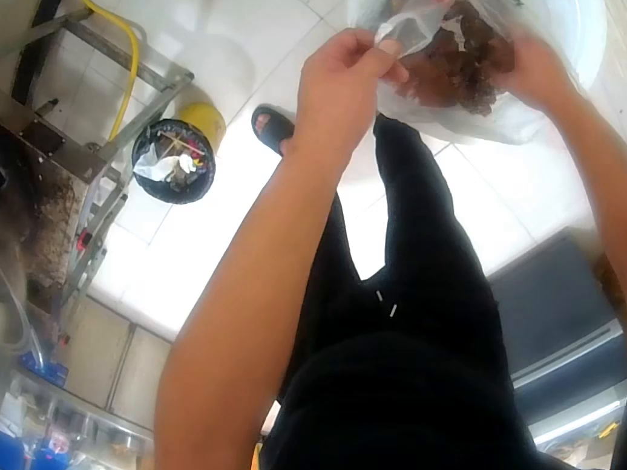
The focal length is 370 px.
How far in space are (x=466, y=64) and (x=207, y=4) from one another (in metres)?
0.890

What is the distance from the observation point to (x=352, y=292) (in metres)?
0.594

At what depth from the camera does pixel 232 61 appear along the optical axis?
1.118 metres

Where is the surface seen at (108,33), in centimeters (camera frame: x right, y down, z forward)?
(-70.9, -67.2, 96.6)

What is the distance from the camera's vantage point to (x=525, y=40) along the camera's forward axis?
39.0 centimetres

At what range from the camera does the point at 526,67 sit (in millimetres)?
395

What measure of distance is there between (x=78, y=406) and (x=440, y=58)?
2.464 metres

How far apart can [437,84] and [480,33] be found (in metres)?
0.110

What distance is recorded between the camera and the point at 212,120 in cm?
125.8

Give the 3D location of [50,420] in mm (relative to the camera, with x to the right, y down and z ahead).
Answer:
(-1889, 1187, 1838)

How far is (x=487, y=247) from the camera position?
160.1 centimetres

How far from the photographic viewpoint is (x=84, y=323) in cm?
199.5

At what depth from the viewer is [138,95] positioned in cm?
126.0

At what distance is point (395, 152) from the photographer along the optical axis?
32.44 inches

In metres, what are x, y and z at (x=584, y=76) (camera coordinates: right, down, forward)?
(0.518, -0.334, 0.543)
